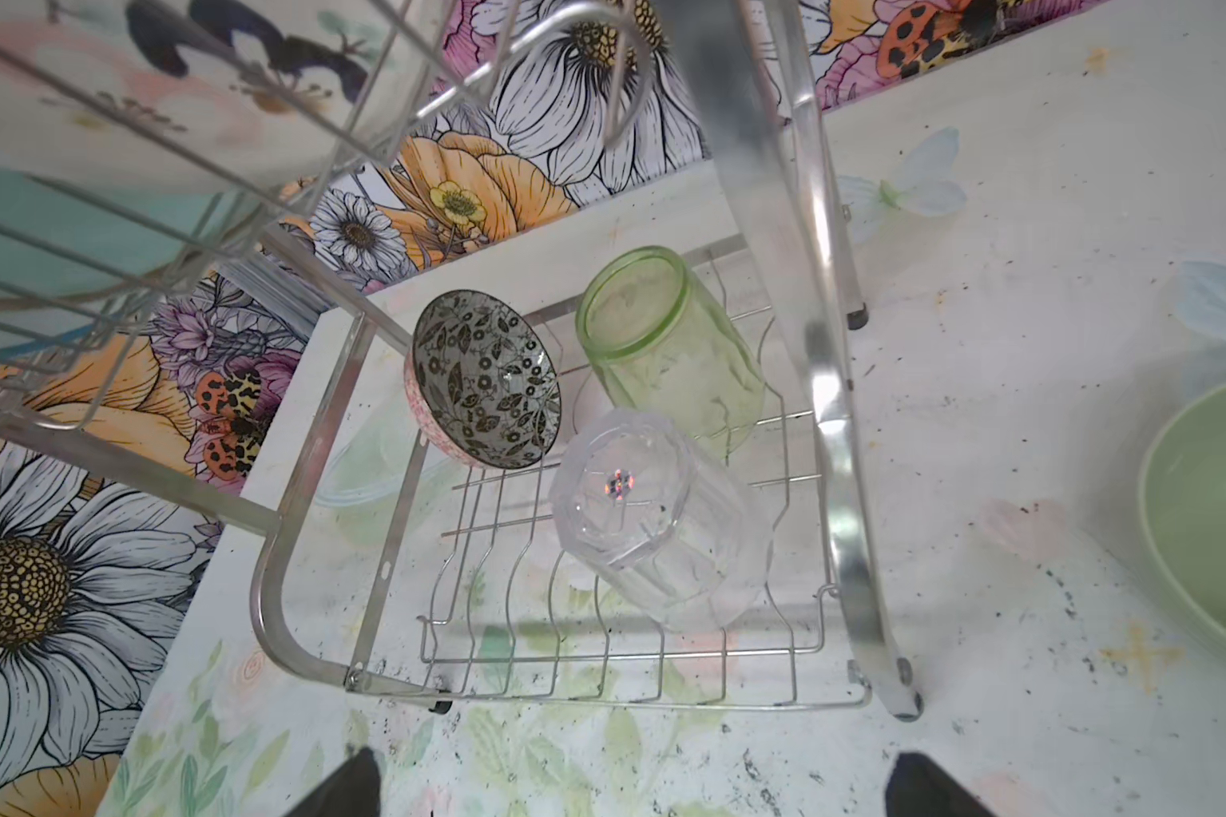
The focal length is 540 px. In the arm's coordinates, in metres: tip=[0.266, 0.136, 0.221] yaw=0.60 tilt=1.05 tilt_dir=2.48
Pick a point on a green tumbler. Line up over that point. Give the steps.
Green tumbler: at (672, 343)
Where the gripper would land: (837, 790)
Error right in the image: about -0.021 m
Error up in the image: about 0.169 m
Image right, in the arm's axes = (cos(yaw), sin(yaw)) = (cos(0.60), sin(0.60)) = (0.825, 0.565)
Image up, in the arm's axes = (-sin(yaw), cos(yaw)) = (-0.565, 0.825)
Move = error right * image right + error up * image up = -0.021 * (0.825, 0.565) + 0.169 * (-0.565, 0.825) = (-0.113, 0.128) m
New position = tip + move = (0.266, 0.136) + (-0.113, 0.128) = (0.153, 0.264) m
Length of the move = sqrt((-0.113)^2 + 0.128^2) = 0.171 m
Already lined up (within 0.02 m)? 0.171 >= 0.02, so no
